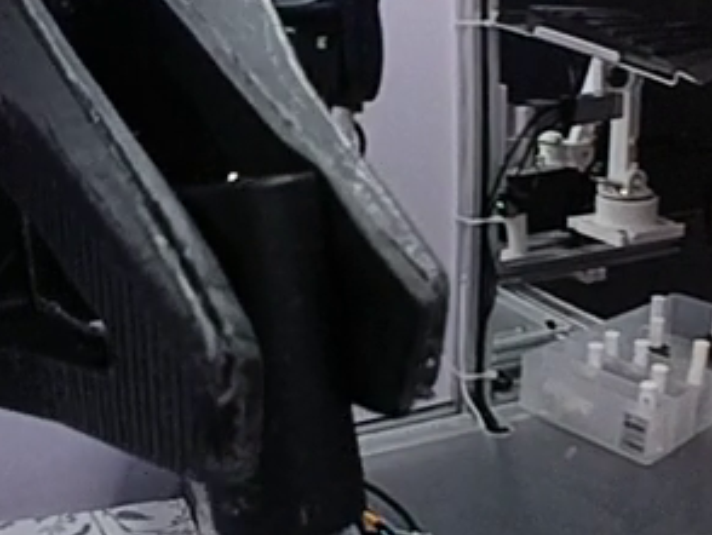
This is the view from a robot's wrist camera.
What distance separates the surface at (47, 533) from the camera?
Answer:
Looks like 61.8 cm.
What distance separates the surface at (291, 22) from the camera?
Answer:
Looks like 42.4 cm.
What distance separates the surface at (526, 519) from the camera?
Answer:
Looks like 63.7 cm.
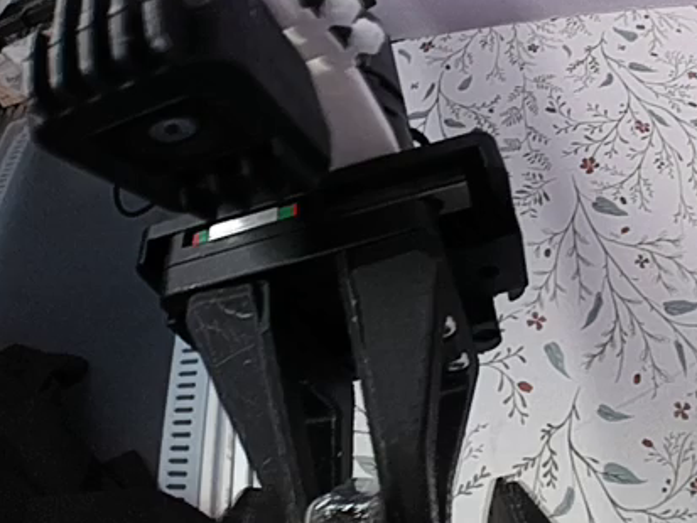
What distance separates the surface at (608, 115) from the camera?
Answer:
Looks like 51.1 cm.
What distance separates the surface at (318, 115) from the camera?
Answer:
Looks like 9.8 cm.
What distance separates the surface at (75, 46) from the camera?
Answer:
Looks like 6.5 cm.
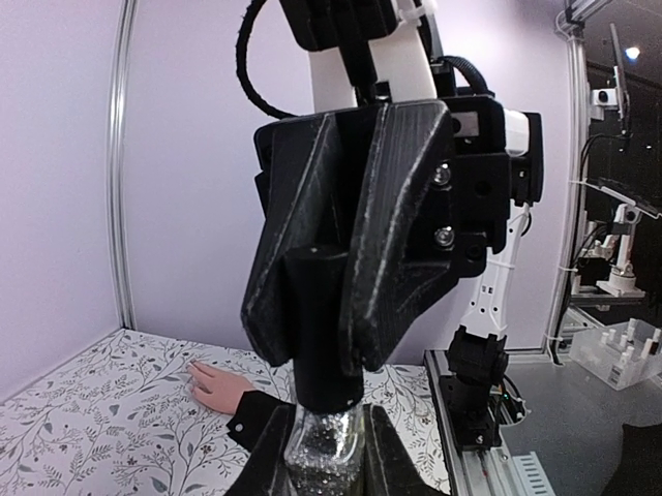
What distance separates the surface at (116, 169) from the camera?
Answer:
Looks like 72.2 cm.
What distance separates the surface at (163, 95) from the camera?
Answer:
Looks like 68.8 cm.
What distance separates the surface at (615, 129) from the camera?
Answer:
Looks like 53.3 cm.
